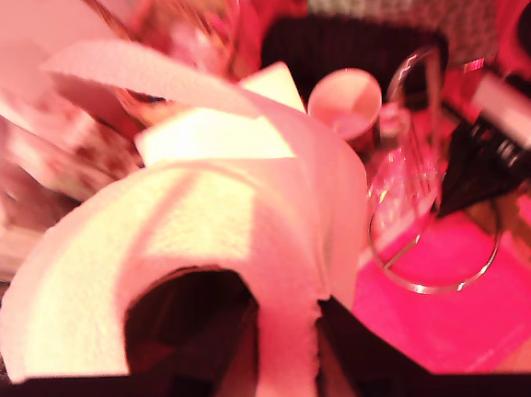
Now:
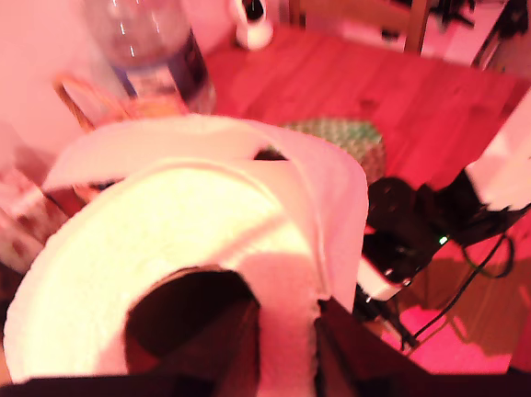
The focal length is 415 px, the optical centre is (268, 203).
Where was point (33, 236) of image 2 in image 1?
[96, 168]
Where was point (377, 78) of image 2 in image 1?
out of view
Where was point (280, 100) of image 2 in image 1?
out of view
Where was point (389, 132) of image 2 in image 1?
out of view
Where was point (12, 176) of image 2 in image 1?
[55, 103]
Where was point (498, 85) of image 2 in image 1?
out of view
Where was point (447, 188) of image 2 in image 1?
moved
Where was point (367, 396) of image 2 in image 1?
on the gripper
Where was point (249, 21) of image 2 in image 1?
out of view
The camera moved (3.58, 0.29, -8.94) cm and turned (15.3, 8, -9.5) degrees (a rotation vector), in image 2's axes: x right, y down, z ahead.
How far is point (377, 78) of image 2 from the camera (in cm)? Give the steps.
Same point in image 1: out of view, so can't triangulate
Estimated depth ~ 79.4 cm
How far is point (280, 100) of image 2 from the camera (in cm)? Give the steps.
Same point in image 1: out of view, so can't triangulate
Estimated depth ~ 81.1 cm
